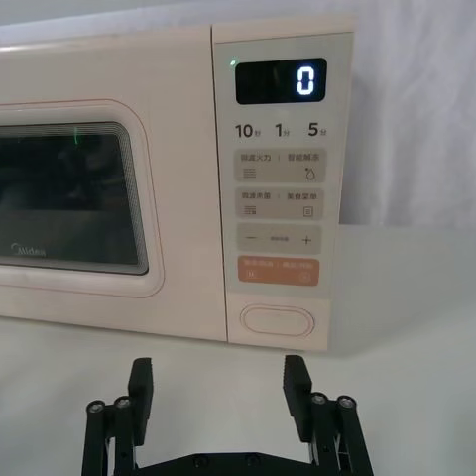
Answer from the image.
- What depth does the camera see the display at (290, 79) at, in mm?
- Around 231 mm.
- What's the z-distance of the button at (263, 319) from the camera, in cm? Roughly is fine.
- Somewhere near 31 cm.
